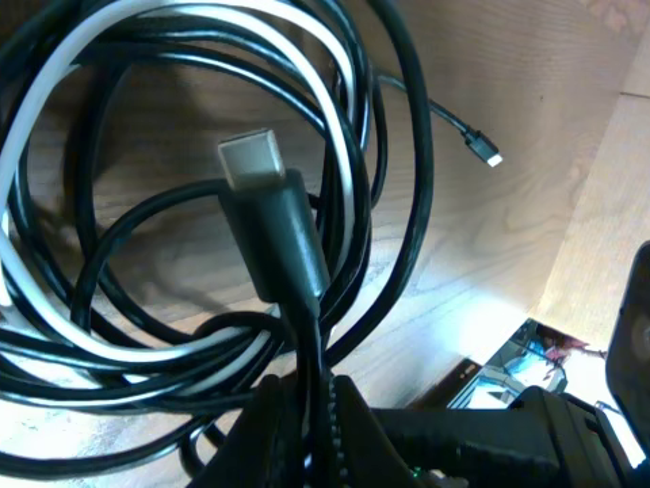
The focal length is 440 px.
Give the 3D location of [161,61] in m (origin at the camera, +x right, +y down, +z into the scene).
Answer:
(-0.042, -0.047, 0.110)

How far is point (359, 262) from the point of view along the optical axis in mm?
126

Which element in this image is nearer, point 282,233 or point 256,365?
point 282,233

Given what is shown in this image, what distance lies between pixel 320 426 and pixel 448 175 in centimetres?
25.6

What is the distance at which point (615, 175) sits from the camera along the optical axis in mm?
732

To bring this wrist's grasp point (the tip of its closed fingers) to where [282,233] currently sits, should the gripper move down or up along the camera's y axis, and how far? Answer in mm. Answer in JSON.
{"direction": "up", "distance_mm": 36}

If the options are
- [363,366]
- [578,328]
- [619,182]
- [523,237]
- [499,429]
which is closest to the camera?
[499,429]

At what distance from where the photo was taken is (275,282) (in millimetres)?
93

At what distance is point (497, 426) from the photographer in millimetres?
117

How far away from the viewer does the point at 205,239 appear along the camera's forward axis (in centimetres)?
15.7

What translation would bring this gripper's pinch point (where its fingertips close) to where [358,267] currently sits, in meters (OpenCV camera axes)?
(0.014, -0.027, 0.031)

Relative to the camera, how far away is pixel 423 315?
0.37 metres

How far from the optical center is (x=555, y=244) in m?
0.77

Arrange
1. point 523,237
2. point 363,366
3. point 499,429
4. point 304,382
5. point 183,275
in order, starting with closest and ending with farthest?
point 304,382
point 499,429
point 183,275
point 363,366
point 523,237

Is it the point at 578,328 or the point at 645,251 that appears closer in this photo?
the point at 645,251

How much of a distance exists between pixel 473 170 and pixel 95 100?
0.29 meters

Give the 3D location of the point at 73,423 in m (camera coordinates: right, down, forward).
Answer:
(-0.083, 0.059, 0.141)

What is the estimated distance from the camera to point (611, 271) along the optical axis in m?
0.77

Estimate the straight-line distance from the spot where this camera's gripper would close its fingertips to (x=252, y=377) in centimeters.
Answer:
2.9

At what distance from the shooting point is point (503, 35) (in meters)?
0.29

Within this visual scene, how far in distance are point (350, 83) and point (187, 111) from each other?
0.165 ft

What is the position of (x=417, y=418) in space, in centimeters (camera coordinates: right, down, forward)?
(2.4, 4.5, 11.6)

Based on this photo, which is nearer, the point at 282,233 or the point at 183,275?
the point at 282,233

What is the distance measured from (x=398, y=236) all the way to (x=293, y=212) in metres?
0.20

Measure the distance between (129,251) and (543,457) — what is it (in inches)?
5.05

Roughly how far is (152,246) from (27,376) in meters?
0.05

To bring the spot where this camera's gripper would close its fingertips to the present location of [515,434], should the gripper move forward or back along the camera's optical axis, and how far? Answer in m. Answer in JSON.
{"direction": "forward", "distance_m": 0.020}
